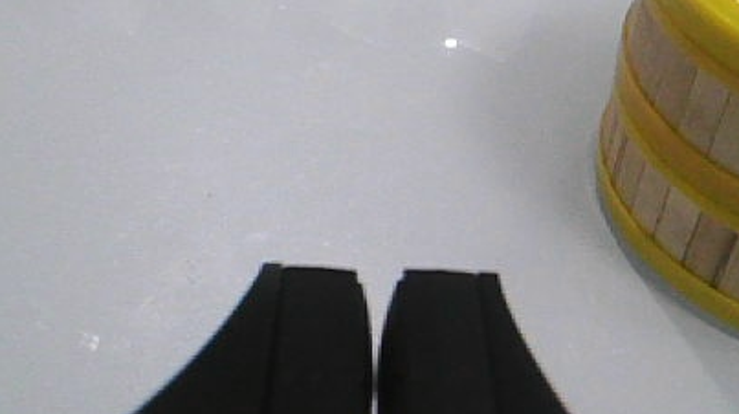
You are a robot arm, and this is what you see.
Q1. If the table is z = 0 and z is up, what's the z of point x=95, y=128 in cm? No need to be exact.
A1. Relative to the table, the height of point x=95, y=128 is 0 cm.

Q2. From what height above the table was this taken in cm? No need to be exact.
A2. The camera is 33 cm above the table.

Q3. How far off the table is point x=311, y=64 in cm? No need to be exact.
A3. Point x=311, y=64 is 0 cm above the table.

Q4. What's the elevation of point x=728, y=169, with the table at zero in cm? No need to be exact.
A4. Relative to the table, the height of point x=728, y=169 is 8 cm.

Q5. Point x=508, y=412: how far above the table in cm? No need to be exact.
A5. Point x=508, y=412 is 25 cm above the table.

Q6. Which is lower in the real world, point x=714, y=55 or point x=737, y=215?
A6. Of point x=714, y=55 and point x=737, y=215, point x=737, y=215 is lower.

